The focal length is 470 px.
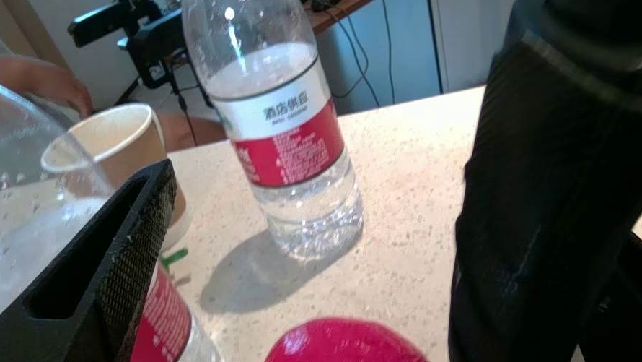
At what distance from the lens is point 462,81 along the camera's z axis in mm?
1654

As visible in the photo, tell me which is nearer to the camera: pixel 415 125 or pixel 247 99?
pixel 247 99

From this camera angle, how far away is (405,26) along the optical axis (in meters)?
1.557

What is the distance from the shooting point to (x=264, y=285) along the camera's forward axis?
0.966 ft

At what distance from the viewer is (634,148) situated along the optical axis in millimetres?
53

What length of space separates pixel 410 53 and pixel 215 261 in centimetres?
142.7

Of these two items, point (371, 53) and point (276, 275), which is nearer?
point (276, 275)

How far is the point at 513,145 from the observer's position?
2.51 inches

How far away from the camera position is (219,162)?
1.438ft

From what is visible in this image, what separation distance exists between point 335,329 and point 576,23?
137 millimetres

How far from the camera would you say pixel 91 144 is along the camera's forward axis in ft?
1.121

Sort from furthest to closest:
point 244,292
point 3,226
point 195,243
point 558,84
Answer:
point 195,243 > point 244,292 > point 3,226 > point 558,84

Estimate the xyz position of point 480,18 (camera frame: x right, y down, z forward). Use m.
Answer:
(0.506, -0.515, 1.510)

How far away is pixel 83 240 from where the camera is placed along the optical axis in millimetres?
84

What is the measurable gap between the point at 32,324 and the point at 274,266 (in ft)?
0.798

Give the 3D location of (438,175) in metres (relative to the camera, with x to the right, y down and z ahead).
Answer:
(0.084, -0.004, 0.338)
